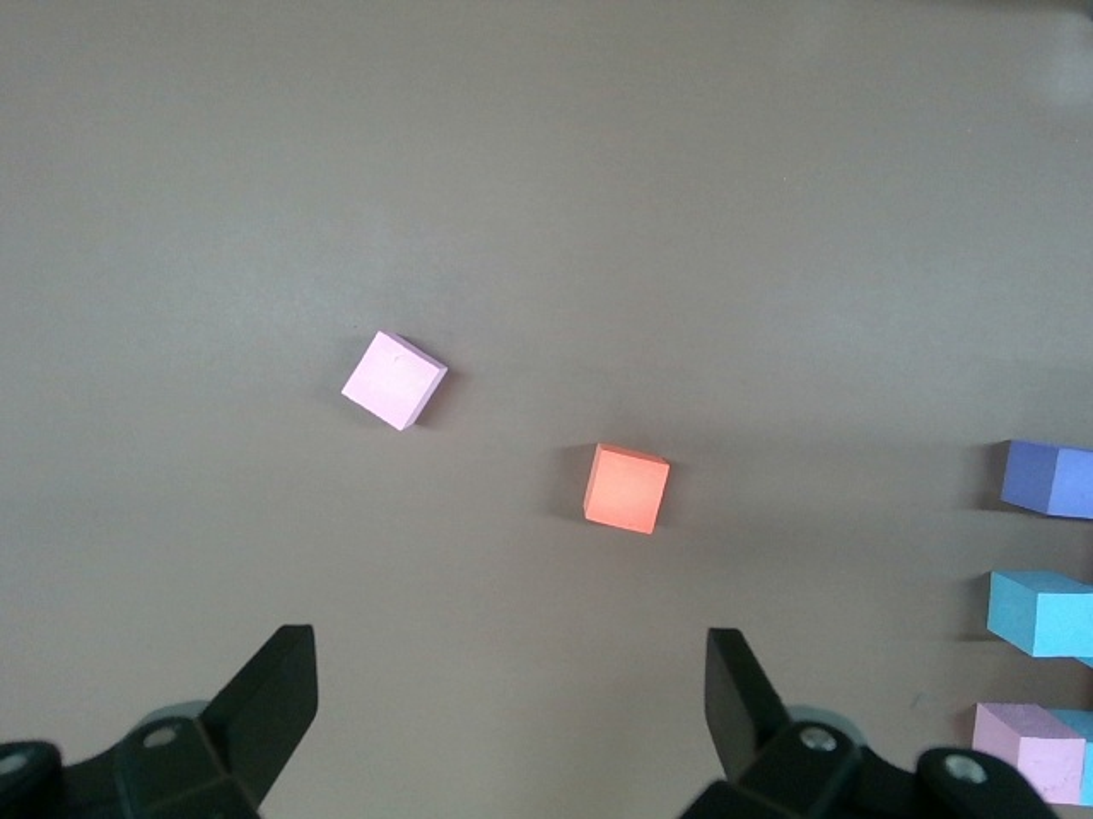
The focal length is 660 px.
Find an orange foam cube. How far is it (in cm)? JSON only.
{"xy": [627, 478], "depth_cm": 56.6}
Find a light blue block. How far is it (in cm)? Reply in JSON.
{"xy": [1042, 609], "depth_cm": 57.8}
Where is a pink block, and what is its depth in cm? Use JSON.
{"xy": [393, 383], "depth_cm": 55.9}
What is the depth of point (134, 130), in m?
0.59
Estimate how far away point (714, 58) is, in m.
0.59
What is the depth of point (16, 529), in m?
0.62
